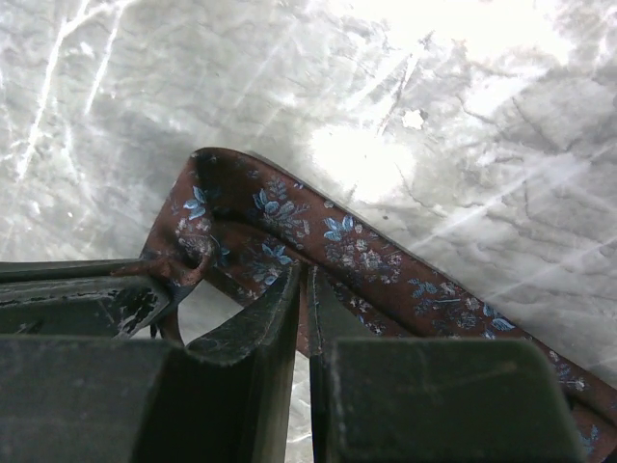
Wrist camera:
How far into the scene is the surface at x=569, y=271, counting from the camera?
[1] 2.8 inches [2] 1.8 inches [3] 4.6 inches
[3]
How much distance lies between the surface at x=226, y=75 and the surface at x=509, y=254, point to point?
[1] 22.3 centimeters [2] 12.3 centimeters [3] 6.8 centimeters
[2]
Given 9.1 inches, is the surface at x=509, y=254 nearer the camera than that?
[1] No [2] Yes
[2]
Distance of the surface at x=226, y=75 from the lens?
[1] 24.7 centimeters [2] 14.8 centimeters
[2]
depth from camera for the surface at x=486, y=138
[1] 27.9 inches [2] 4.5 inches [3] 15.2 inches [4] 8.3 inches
[2]
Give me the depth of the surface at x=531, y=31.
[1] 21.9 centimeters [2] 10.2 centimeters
[2]
